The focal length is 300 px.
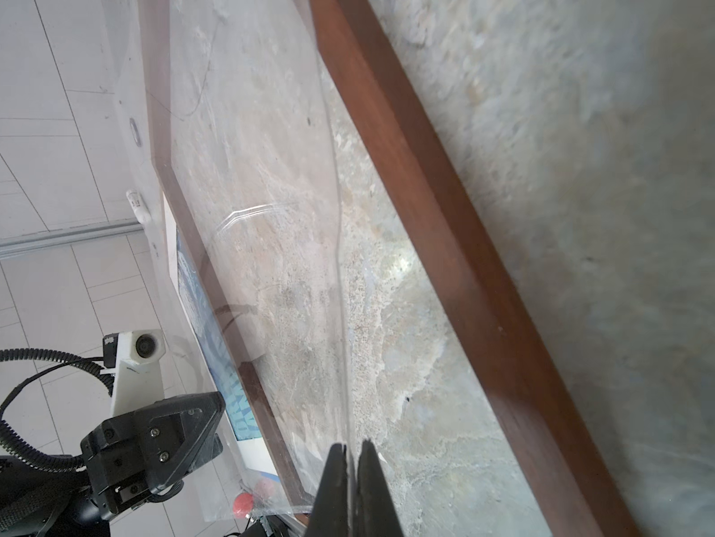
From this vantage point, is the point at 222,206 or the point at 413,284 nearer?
the point at 413,284

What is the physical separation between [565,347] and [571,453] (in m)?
0.027

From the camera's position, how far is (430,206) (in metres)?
0.090

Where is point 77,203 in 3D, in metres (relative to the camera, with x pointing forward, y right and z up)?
(0.742, -0.679, 0.146)

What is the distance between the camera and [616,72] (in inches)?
2.49

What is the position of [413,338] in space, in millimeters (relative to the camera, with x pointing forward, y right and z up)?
(128, 24, -29)

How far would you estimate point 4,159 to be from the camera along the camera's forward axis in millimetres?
576

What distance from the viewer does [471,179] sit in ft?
0.299

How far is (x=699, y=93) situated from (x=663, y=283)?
0.110ft

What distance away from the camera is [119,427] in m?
0.251

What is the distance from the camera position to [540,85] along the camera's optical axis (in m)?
0.073

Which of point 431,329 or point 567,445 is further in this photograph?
point 431,329

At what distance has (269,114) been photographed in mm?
171

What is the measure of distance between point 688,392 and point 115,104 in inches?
31.18

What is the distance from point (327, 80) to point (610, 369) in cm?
13.4

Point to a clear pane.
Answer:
(268, 223)

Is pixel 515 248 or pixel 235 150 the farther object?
pixel 235 150

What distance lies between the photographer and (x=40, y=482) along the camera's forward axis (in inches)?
9.89
